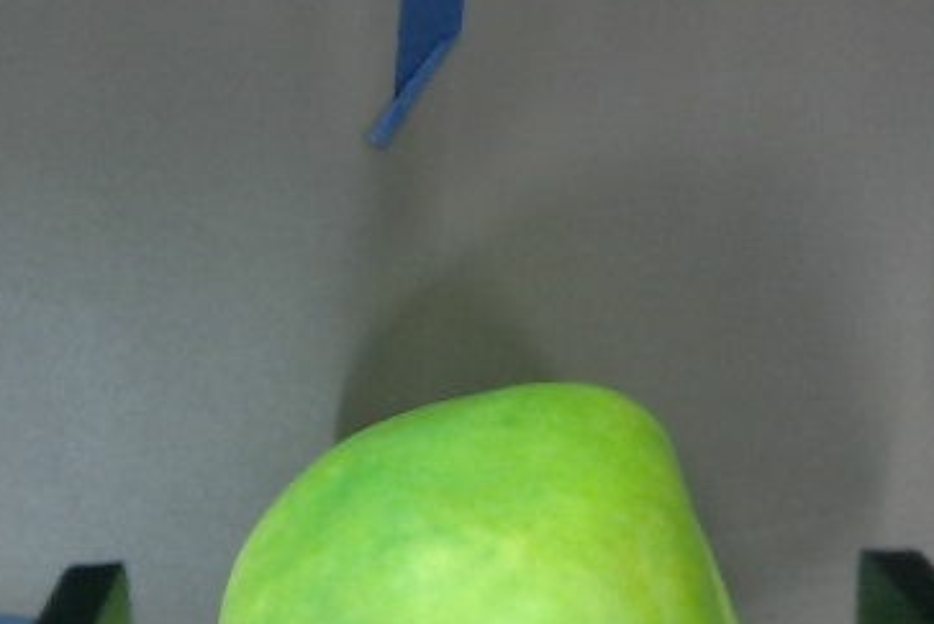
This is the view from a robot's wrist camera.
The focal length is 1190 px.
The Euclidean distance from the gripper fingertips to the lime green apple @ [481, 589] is 0.021 m.
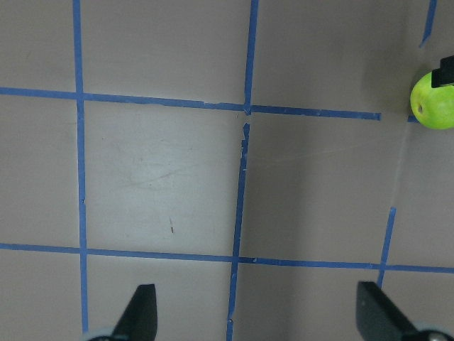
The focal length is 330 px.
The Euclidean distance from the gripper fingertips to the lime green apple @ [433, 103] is 0.385 m.
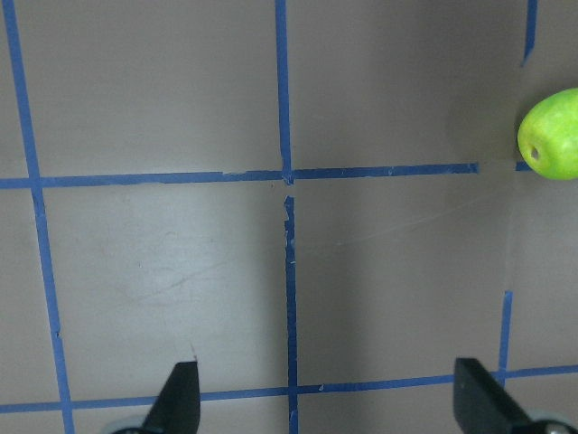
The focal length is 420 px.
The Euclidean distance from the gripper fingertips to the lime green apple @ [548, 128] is 0.330 m.
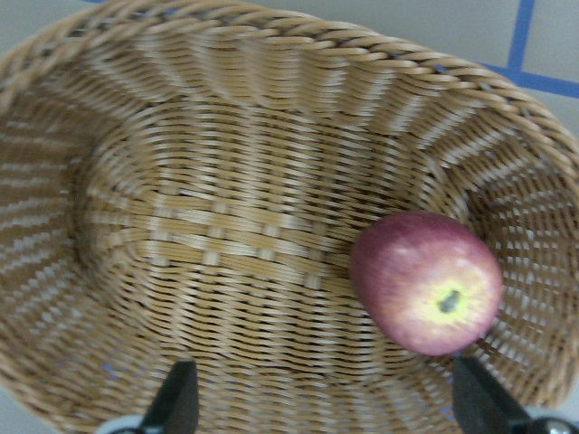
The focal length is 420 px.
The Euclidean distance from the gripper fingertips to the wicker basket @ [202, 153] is 0.152 m.
